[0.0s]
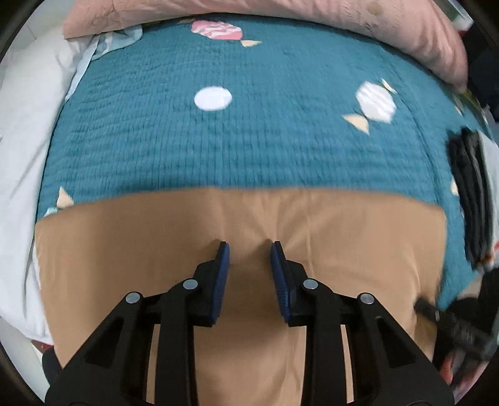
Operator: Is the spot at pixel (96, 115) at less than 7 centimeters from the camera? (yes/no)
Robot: no
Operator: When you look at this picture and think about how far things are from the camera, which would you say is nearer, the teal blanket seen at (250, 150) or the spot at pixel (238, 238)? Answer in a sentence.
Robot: The spot at pixel (238, 238) is closest.
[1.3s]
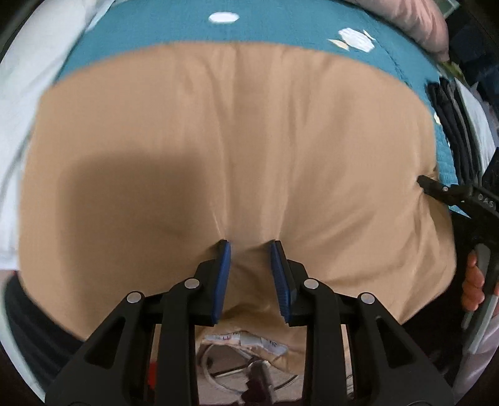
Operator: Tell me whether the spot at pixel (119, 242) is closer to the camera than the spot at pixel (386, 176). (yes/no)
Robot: yes
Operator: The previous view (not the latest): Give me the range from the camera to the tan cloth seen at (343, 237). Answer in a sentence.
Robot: The depth is 11 centimeters.
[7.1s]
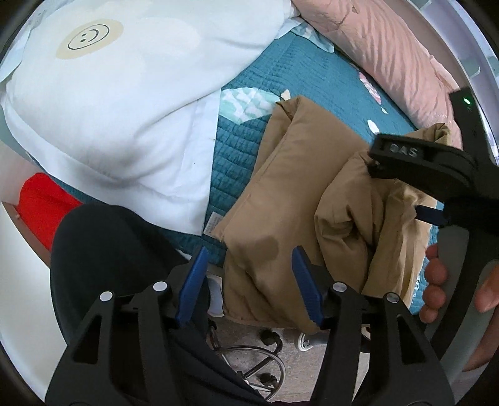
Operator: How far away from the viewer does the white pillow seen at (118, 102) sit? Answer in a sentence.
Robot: The camera is 14 centimeters from the white pillow seen at (118, 102).
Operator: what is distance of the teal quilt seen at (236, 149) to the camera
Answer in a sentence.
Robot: It's roughly 22 centimeters from the lens.
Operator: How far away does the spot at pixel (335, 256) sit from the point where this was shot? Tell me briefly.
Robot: Maybe 14 centimeters.
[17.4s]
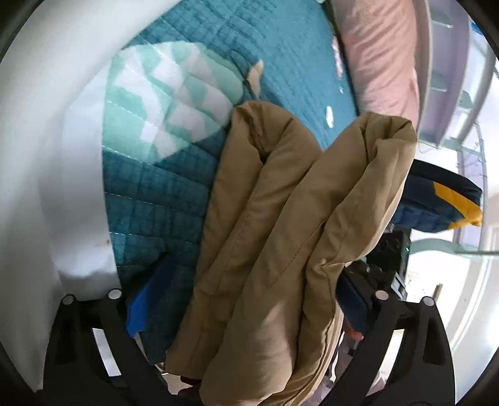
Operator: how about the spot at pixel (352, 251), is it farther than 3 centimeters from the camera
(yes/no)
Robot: yes
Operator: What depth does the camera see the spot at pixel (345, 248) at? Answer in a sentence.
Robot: It's 8 centimeters away.
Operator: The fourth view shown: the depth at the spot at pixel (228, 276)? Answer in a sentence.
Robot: It's roughly 10 centimeters from the lens.
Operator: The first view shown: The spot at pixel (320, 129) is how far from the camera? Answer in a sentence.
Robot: It's 18 centimeters away.
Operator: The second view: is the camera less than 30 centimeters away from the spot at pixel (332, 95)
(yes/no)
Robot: yes
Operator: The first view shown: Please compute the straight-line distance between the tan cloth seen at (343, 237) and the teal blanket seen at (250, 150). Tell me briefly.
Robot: Around 11 centimeters.
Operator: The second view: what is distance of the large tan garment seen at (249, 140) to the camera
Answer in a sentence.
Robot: The camera is 12 centimeters from the large tan garment seen at (249, 140).
